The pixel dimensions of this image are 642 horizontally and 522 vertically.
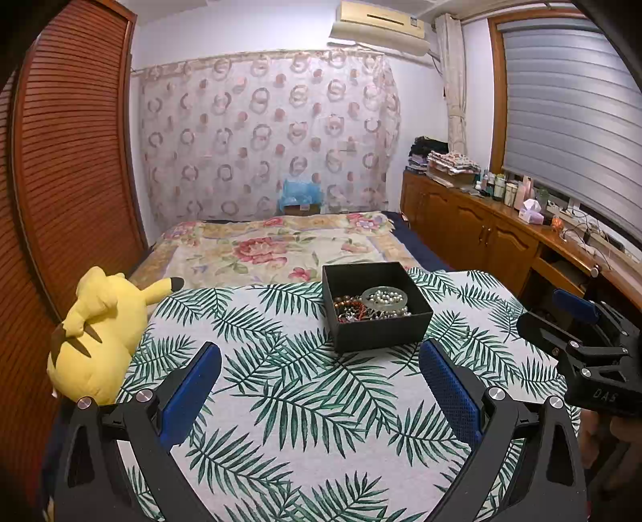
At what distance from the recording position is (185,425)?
67 millimetres

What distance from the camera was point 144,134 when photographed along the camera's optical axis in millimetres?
1477

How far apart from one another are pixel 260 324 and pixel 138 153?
2251 millimetres

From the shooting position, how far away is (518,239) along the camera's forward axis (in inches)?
40.33

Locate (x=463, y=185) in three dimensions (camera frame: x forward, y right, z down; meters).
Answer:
(1.544, 1.060, -0.656)

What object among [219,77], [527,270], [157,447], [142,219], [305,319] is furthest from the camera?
[142,219]

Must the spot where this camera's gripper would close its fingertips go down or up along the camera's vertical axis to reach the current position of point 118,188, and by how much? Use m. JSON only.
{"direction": "up", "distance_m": 0.443}

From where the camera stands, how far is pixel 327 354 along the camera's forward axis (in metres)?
0.307

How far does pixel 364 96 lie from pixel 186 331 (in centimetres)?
219.6

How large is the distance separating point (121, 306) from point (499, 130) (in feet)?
7.880

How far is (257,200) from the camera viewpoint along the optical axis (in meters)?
2.043

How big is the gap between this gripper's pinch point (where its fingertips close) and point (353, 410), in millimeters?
161

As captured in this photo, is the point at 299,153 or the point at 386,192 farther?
the point at 386,192

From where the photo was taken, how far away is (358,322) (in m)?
0.277

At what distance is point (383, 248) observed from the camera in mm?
1206

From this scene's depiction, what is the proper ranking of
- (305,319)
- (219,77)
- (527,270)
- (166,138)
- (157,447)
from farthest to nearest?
(166,138), (219,77), (527,270), (305,319), (157,447)

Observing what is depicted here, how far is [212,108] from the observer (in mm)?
1544

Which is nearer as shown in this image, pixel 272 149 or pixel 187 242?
pixel 187 242

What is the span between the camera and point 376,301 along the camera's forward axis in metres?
0.364

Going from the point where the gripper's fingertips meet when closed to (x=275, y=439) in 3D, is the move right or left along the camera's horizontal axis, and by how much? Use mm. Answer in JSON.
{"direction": "left", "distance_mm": 46}

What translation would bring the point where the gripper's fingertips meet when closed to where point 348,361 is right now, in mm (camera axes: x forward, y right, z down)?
(166, 34, 76)

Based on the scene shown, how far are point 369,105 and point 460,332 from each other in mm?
2108

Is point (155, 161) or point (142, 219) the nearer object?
point (155, 161)

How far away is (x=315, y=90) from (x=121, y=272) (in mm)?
1912

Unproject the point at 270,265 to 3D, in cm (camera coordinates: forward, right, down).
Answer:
(104.0, -21.5, -3.4)

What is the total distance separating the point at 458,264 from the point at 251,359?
5.488ft

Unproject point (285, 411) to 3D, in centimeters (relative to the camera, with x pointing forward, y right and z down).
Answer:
(23.6, -3.9, 14.9)
